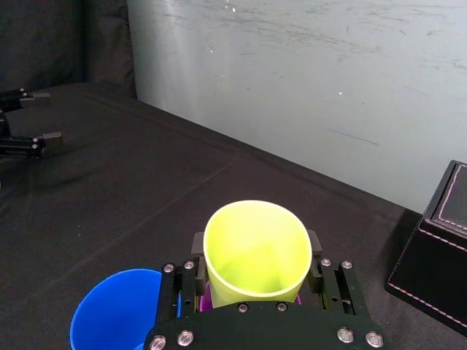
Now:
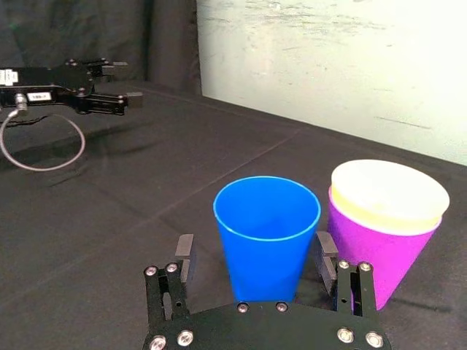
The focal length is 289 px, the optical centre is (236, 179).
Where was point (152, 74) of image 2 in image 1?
[106, 74]
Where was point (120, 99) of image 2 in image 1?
[35, 143]
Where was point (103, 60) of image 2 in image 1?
[21, 91]
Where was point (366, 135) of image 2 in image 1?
[320, 146]
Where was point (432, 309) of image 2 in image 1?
out of view
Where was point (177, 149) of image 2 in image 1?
[110, 182]
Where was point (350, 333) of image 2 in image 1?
on the gripper
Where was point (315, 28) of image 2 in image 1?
[270, 35]
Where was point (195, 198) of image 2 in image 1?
[114, 248]
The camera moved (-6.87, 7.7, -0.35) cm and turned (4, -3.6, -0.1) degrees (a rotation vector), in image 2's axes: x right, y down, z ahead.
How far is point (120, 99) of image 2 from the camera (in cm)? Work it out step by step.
In image 1: (35, 143)
Lens distortion: small
Without the rotation = (35, 143) rotated by (-4, 3.6, 0.1) degrees = (62, 164)
Shift in y = 164 − 99 = 65 px
Pixels from centre = 164 − 179 = -15 px
Depth = (focal length × move down − pixels from centre × move ahead) / shift = (289 × 7.7 − (-15) × (-0.35)) / 65 = (2225.3 − 5.25) / 65 = 2220.05 / 65 = 34.2 cm
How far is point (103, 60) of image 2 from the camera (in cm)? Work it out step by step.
In image 1: (21, 91)
Lens distortion: small
Without the rotation = (21, 91) rotated by (-4, 3.6, 0.1) degrees = (52, 116)
Shift in y = 116 − 60 = 56 px
Pixels from centre = 116 − 179 = -63 px
Depth = (focal length × move down − pixels from centre × move ahead) / shift = (289 × 7.7 − (-63) × (-0.35)) / 56 = (2225.3 − 22.05) / 56 = 2203.25 / 56 = 39.3 cm
